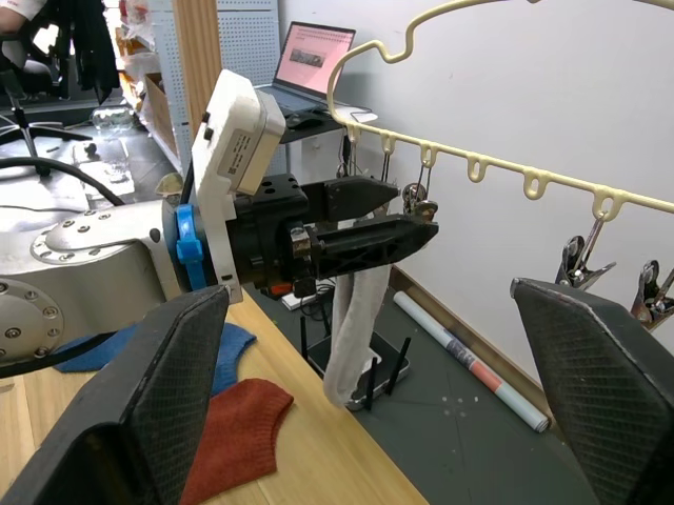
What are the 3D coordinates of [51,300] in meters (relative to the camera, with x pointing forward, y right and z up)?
(0.175, -0.122, -0.022)

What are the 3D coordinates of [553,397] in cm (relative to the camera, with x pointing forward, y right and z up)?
(8.7, 4.7, -3.2)

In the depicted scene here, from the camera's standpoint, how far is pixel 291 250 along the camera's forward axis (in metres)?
0.20

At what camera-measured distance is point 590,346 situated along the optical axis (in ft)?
0.24

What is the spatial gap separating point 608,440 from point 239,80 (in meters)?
0.16

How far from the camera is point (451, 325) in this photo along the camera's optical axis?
129.4 cm

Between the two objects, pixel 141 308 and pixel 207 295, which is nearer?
pixel 207 295

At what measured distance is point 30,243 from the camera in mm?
183

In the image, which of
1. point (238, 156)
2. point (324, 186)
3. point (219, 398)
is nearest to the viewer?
point (238, 156)

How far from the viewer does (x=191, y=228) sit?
18.9cm

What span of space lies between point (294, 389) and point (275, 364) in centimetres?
3.9

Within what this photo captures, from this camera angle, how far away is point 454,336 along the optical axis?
1.29m

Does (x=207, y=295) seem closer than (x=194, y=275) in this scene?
Yes

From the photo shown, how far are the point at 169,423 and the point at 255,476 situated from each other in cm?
30.7

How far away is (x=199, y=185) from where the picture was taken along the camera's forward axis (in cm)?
17.1

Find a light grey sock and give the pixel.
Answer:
(352, 332)

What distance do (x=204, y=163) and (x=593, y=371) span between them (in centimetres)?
14.9

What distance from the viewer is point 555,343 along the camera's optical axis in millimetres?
86
